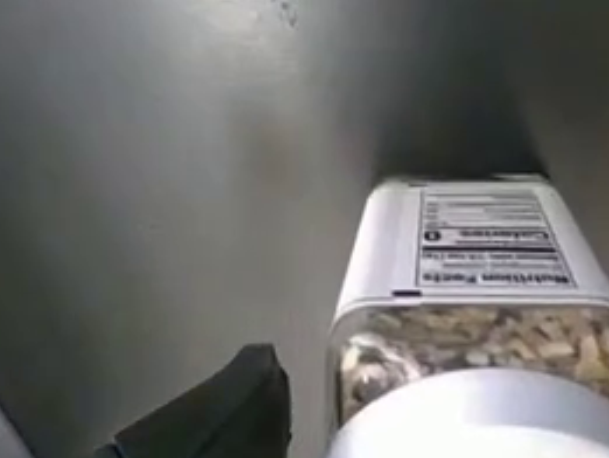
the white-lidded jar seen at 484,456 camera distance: 8cm
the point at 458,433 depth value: 8cm
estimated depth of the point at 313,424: 21cm
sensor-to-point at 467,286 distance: 11cm
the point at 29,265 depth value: 21cm
